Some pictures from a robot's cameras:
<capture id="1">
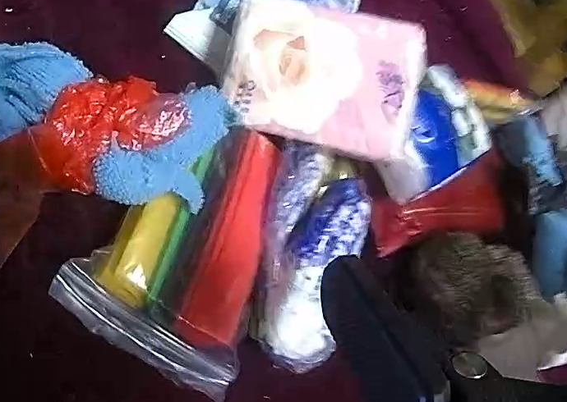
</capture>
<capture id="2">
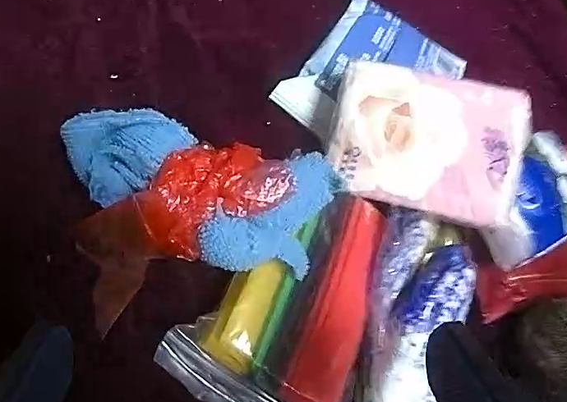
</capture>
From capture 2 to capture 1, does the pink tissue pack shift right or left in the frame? left
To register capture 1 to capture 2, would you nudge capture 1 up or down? down
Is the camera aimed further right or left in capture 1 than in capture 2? right
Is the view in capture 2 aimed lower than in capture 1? no
